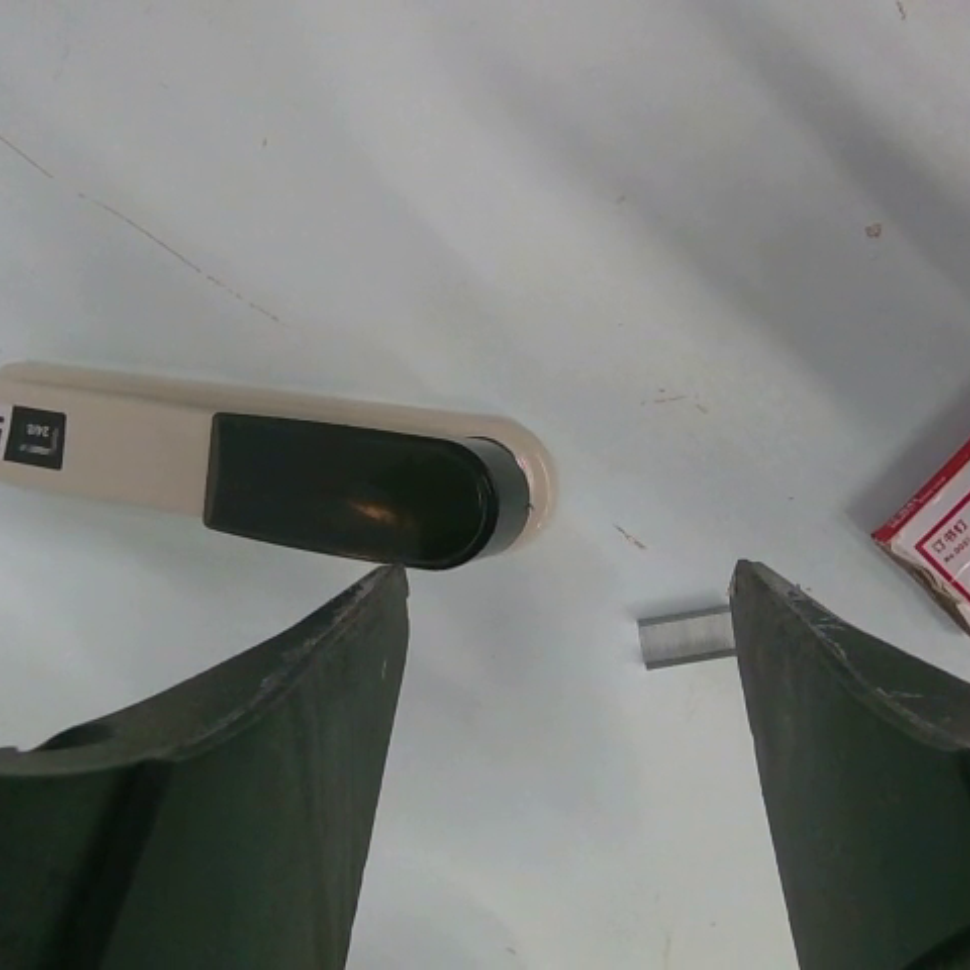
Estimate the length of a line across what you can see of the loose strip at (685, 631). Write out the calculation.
Real size: about 1.5 cm
Edges: (682, 611), (690, 661)
Size in the image = sqrt((690 - 682)^2 + (661 - 611)^2) = 51 px
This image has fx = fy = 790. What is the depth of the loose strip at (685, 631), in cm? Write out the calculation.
Depth = focal length * real size / size in the image = 790 * 1.5 / 51 = 23.2 cm
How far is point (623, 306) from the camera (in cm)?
21.6
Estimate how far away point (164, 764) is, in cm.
6.4
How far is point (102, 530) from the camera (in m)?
0.224
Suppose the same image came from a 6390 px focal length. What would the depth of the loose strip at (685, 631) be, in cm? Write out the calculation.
Depth = focal length * real size / size in the image = 6390 * 1.5 / 51 = 187.9 cm
